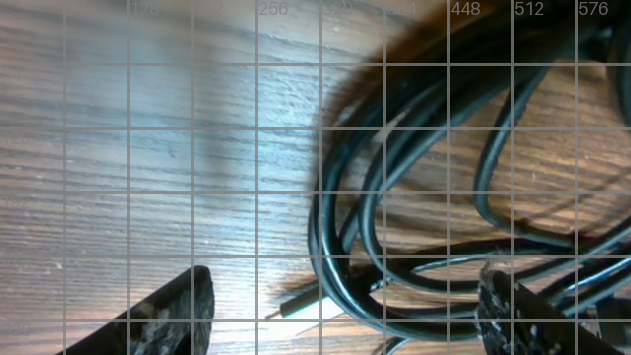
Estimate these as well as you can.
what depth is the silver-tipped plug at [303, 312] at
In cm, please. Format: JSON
{"answer_cm": 13.7}
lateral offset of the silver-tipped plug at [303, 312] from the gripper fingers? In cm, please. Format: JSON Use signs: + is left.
{"left_cm": 1.5}
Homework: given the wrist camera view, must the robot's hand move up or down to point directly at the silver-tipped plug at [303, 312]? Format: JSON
{"answer": "down"}
